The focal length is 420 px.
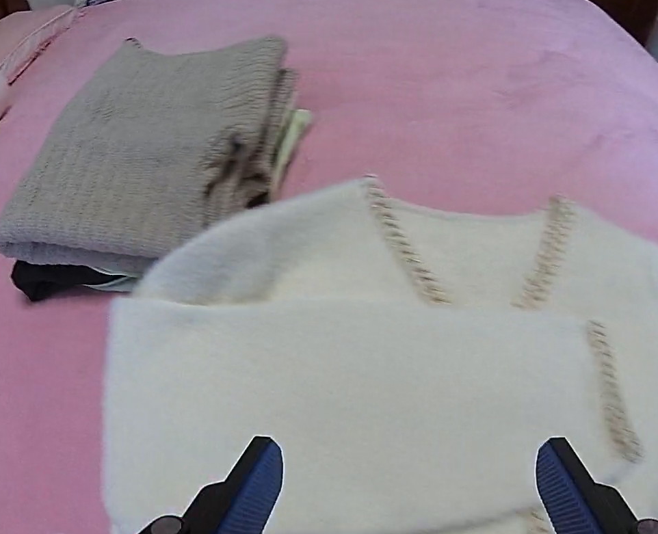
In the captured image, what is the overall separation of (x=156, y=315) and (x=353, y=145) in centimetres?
28.1

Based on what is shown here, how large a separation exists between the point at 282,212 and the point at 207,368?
13.2 cm

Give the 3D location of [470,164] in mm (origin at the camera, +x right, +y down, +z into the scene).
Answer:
(152, -117, 440)

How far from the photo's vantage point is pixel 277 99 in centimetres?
40.3

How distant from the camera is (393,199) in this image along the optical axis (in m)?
0.372

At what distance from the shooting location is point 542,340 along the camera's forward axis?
29.6cm

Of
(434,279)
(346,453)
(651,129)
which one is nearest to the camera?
(346,453)

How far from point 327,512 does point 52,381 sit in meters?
0.277

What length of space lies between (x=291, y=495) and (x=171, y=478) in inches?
3.26

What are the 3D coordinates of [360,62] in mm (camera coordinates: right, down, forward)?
(37, -323, 609)

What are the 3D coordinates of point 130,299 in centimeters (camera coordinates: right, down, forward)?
(-16.8, 2.2, 32.9)

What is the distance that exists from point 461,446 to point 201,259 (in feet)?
0.767

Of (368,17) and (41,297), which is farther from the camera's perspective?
(368,17)

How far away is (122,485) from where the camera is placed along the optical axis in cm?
24.4

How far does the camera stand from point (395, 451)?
0.253 metres

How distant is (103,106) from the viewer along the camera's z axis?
0.394 meters

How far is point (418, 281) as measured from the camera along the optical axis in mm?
334

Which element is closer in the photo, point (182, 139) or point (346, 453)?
point (346, 453)

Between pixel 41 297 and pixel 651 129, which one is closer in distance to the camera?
pixel 41 297

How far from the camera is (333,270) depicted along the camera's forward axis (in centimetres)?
33.7

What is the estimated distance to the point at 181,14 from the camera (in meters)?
0.900

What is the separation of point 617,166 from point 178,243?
1.661 ft

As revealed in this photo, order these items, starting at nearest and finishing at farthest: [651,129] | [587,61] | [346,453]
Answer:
[346,453] → [651,129] → [587,61]
